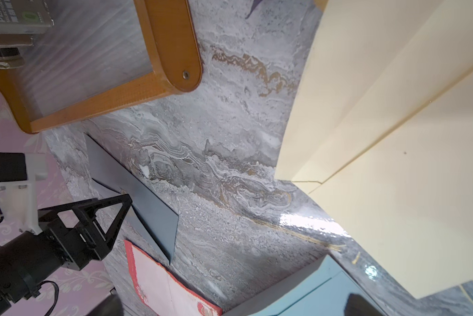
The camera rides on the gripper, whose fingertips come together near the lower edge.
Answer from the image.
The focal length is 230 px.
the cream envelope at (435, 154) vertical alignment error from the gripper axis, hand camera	up: 44 millimetres
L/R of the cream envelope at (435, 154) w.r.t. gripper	right
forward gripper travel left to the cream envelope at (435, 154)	51 millimetres
